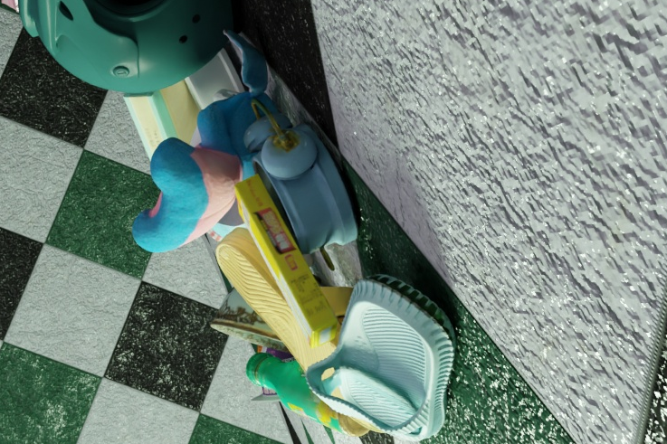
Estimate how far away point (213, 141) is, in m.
0.76
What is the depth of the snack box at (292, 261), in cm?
74.2
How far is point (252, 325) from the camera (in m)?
0.97
